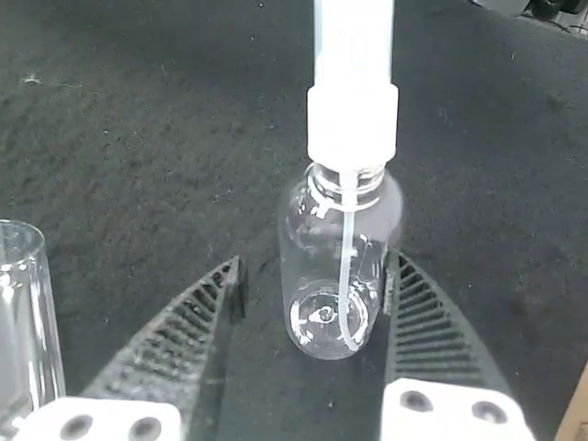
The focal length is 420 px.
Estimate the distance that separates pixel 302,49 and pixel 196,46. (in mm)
79

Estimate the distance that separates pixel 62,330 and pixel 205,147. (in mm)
128

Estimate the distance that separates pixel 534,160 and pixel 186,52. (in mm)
246

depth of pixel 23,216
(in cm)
23.9

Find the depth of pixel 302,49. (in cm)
30.8

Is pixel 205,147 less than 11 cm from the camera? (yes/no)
No.

